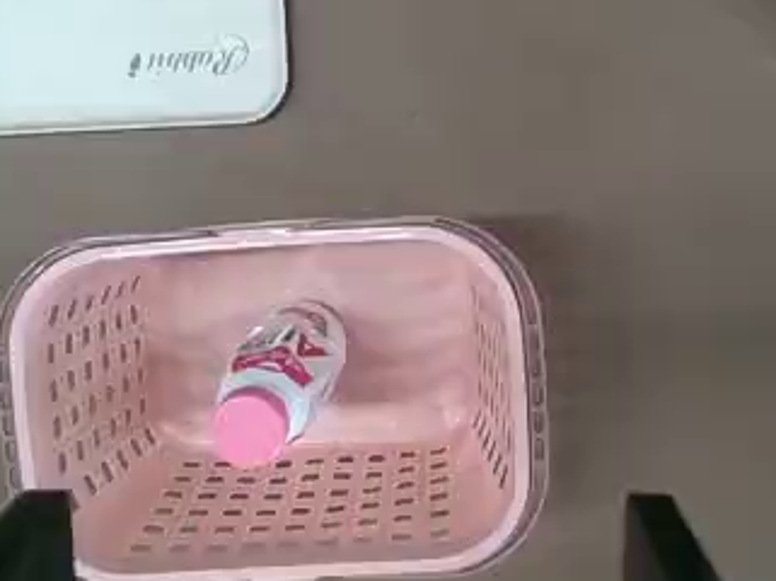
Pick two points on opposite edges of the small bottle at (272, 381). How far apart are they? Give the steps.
True size: about 5.5 cm
Opposite edges: (235, 356), (316, 410)
Size in the image = sqrt((316 - 235)^2 + (410 - 356)^2) = 97 px
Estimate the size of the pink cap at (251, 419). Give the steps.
True size: about 3.7 cm
Opposite edges: (251, 390), (251, 466)
Size in the image = 466 - 390 = 76 px
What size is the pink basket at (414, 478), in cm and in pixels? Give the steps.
True size: about 29.7 cm
Opposite edges: (0, 418), (541, 389)
Size in the image = sqrt((541 - 0)^2 + (418 - 389)^2) = 542 px
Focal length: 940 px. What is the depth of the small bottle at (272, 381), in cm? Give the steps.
Depth = focal length * true size / size in the image = 940 * 5.5 / 97 = 53.3 cm
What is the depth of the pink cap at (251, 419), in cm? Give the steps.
Depth = focal length * true size / size in the image = 940 * 3.7 / 76 = 45.8 cm
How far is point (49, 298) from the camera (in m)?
0.522
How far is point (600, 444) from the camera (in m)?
0.679
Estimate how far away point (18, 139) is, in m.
0.679
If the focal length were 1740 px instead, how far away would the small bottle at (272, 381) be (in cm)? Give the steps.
Depth = focal length * true size / size in the image = 1740 * 5.5 / 97 = 98.7 cm
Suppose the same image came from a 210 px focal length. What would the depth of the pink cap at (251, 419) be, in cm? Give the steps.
Depth = focal length * true size / size in the image = 210 * 3.7 / 76 = 10.2 cm
